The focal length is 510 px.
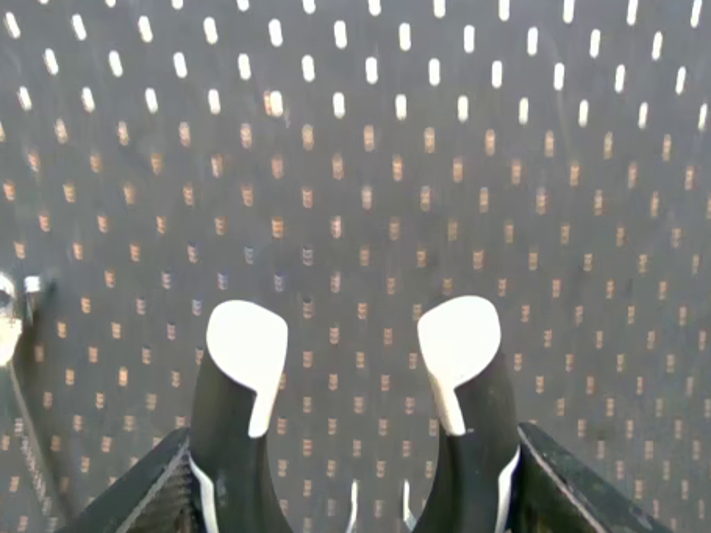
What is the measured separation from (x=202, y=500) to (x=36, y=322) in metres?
0.20

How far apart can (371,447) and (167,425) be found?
105 mm

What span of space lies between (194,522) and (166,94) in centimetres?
16.9

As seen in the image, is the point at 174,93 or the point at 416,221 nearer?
the point at 174,93

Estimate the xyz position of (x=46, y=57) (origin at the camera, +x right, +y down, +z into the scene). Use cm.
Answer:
(-12.3, -8.3, 19.7)

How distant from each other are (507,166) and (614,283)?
78 mm

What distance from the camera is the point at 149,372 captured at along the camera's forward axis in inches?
9.59

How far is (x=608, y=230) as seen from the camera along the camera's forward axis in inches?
9.11

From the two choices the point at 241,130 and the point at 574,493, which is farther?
the point at 241,130

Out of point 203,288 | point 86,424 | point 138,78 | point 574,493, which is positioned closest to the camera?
point 574,493

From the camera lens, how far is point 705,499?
27.9 cm

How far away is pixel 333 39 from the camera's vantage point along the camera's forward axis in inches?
7.91

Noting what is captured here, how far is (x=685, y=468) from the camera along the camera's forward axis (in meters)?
0.27

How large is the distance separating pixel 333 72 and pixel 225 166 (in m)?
0.06

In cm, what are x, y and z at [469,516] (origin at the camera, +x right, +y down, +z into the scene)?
(1.9, 4.1, 8.2)

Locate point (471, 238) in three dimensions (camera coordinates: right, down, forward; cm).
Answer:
(5.2, -1.3, 22.9)

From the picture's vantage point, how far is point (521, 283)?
23.7 cm

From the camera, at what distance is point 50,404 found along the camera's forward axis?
247 millimetres

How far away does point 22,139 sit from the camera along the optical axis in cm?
20.7

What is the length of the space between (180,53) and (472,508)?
0.19 meters

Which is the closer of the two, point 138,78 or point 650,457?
point 138,78

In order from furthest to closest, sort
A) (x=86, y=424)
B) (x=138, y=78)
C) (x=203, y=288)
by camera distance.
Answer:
(x=86, y=424), (x=203, y=288), (x=138, y=78)

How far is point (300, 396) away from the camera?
0.822ft
